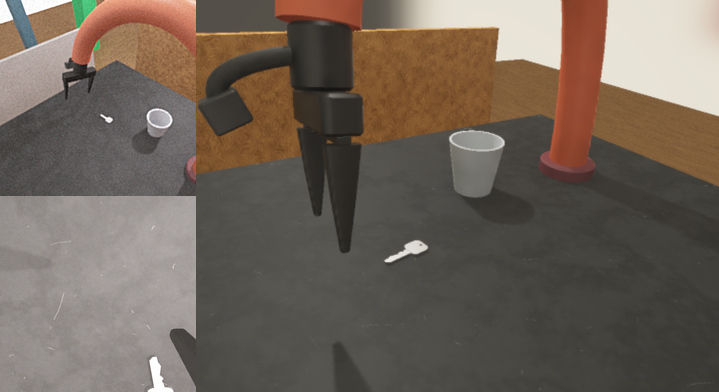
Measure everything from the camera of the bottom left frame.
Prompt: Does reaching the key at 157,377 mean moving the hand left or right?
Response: Right.

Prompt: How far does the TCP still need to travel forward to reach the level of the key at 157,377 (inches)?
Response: 2.6 in.

